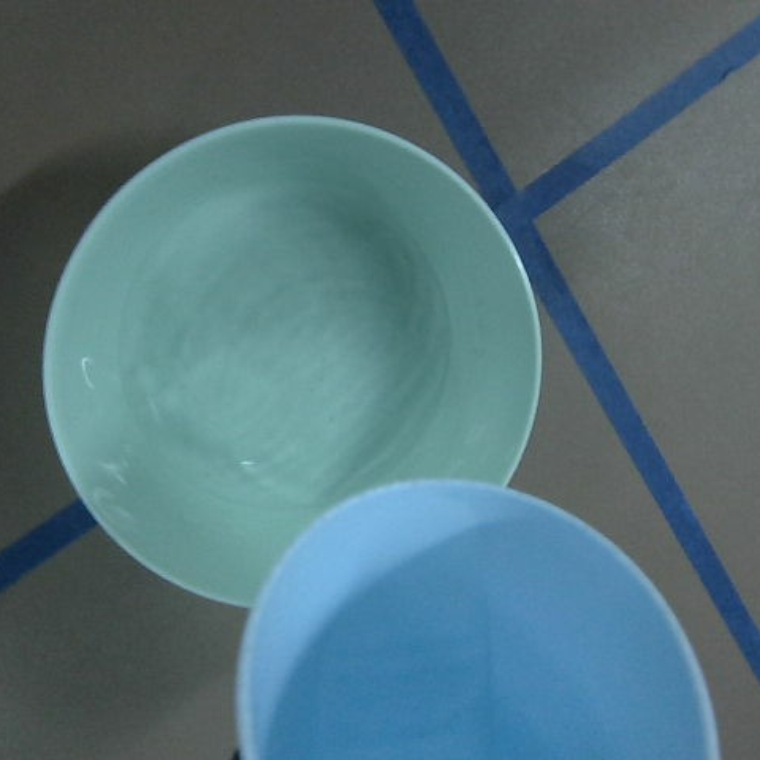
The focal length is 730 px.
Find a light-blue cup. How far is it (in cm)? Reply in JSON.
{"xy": [520, 594], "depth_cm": 15.2}
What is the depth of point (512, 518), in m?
0.145
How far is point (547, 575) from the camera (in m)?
0.147
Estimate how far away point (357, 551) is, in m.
0.144
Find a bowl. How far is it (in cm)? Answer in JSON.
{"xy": [295, 323], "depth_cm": 21.2}
